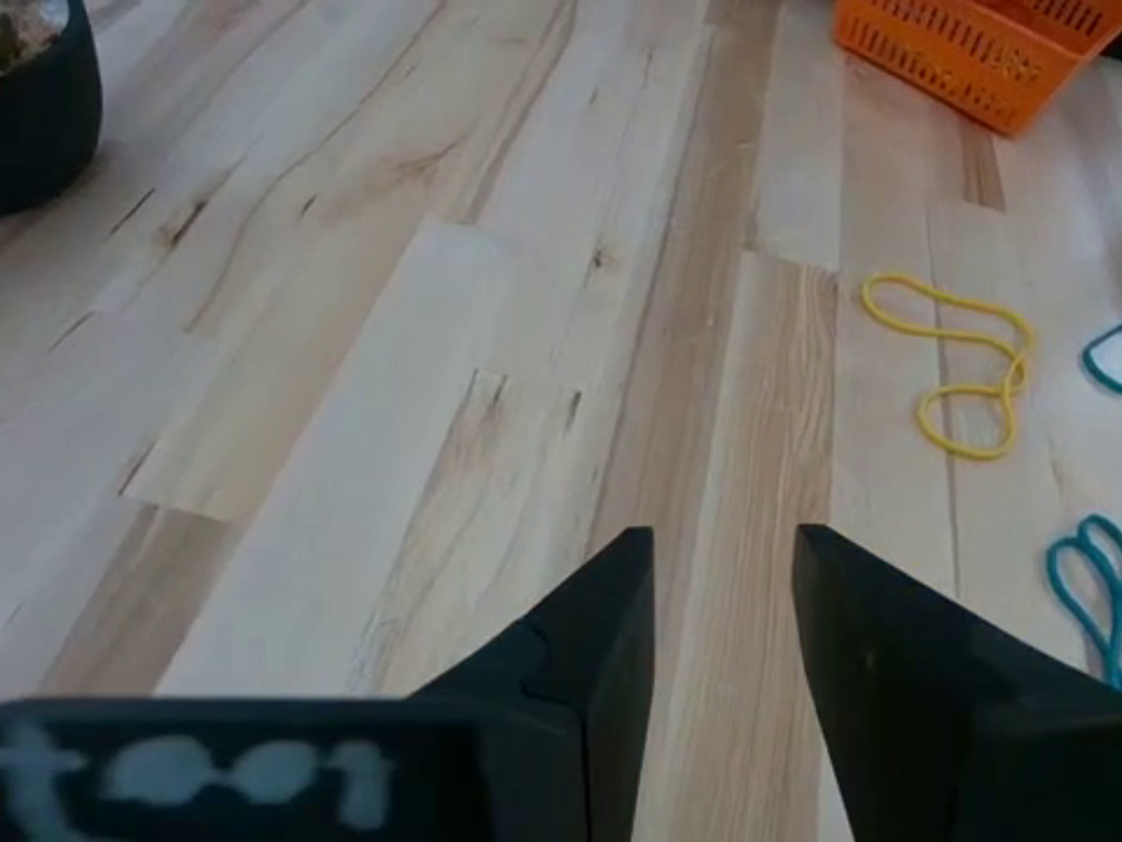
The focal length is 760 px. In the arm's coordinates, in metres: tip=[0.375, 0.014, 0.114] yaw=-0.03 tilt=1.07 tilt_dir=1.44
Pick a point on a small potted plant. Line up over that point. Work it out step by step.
Small potted plant: pixel (8, 92)
Where the gripper would land: (624, 789)
Offset right in the image ≈ -0.215 m
Offset up in the image ≈ 0.181 m
Image right, in the arm's axes = (cos(yaw), sin(yaw)) = (cos(-0.03), sin(-0.03)) = (1.000, -0.030)
Image up, in the arm's axes = (-sin(yaw), cos(yaw)) = (0.030, 1.000)
Move = offset right × image right + offset up × image up = -0.215 × (1.000, -0.030) + 0.181 × (0.030, 1.000) = (-0.210, 0.187) m
Goal = tip + move = (0.375, 0.014) + (-0.210, 0.187) = (0.165, 0.201) m
Length of the move = √((-0.210)² + 0.187²) = 0.281 m
Lined up before the move (within 0.02 m)? 0.281 ≥ 0.02, so no
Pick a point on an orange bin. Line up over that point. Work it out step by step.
Orange bin: pixel (989, 54)
Where the gripper would land: (624, 789)
Offset right in the image ≈ 0.175 m
Offset up in the image ≈ 0.361 m
Image right, in the arm's axes = (cos(yaw), sin(yaw)) = (cos(-0.03), sin(-0.03)) = (1.000, -0.030)
Image up, in the arm's axes = (-sin(yaw), cos(yaw)) = (0.030, 1.000)
Move = offset right × image right + offset up × image up = 0.175 × (1.000, -0.030) + 0.361 × (0.030, 1.000) = (0.186, 0.356) m
Goal = tip + move = (0.375, 0.014) + (0.186, 0.356) = (0.561, 0.370) m
Length of the move = √(0.186² + 0.356²) = 0.402 m
Lined up before the move (within 0.02 m)? 0.402 ≥ 0.02, so no
